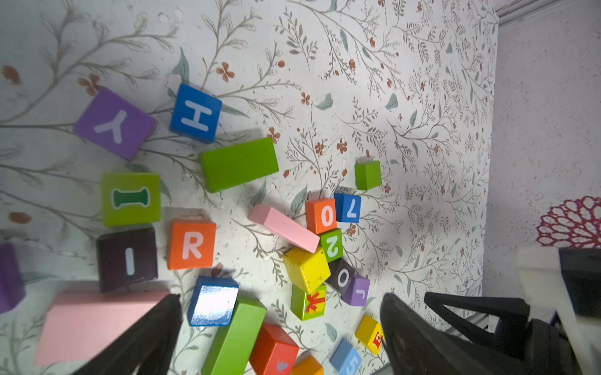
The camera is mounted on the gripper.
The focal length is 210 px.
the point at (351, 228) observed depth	26 cm
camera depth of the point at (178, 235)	13 cm
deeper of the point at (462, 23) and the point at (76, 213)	the point at (462, 23)
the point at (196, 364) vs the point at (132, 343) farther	the point at (196, 364)
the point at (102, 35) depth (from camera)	12 cm
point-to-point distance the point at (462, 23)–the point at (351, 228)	48 cm
